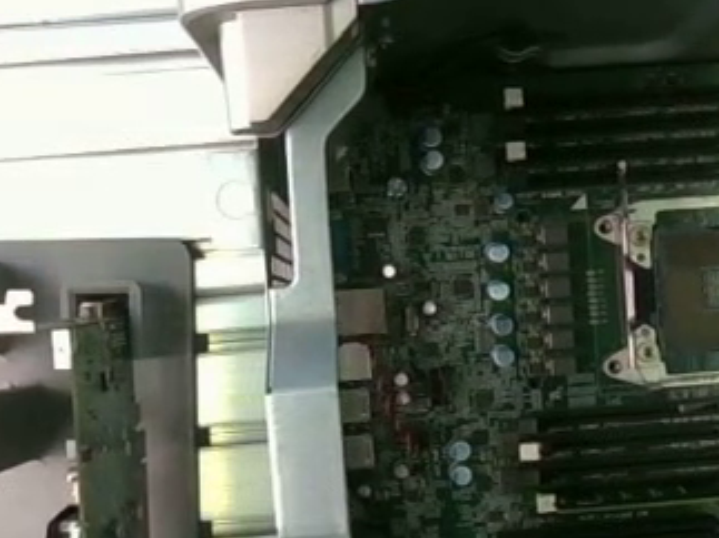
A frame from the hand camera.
<question>which is deeper point (159, 147) or the gpu at (107, 521)
Use a full sentence.</question>
<answer>Seen from the camera, of point (159, 147) and the gpu at (107, 521) the further one is point (159, 147).</answer>
<question>Please verify whether the lens is less than 700mm from point (101, 45). Yes or no?</question>
<answer>Yes</answer>
<question>what is distance of point (499, 72) to the camera
Answer in millimeters. Use a full sentence.</question>
<answer>From where the picture was taken, point (499, 72) is about 345mm away.</answer>
<question>Estimate how far from the lens point (415, 372) is. Answer in millimeters. Tell me briefly.</question>
<answer>The depth at point (415, 372) is 347mm.</answer>
<question>From point (159, 147), how far is the gpu at (107, 521) in millimeters? Use a full sentence.</question>
<answer>Measured in 3D, the distance from point (159, 147) to the gpu at (107, 521) is 157mm.</answer>
<question>what's the real distance point (415, 372) to point (125, 247)
Answer in millimeters. Tell me briefly.</question>
<answer>Going straight from point (415, 372) to point (125, 247) covers 131mm.</answer>
<question>Depth estimate for point (125, 247), please. Answer in millimeters. Use a full sentence.</question>
<answer>From the look of it, point (125, 247) is 371mm from the camera.</answer>
<question>What's the distance to point (535, 36) from the camera position in millimeters? Tell me briefly.</question>
<answer>Looking through the camera, point (535, 36) is about 317mm away.</answer>
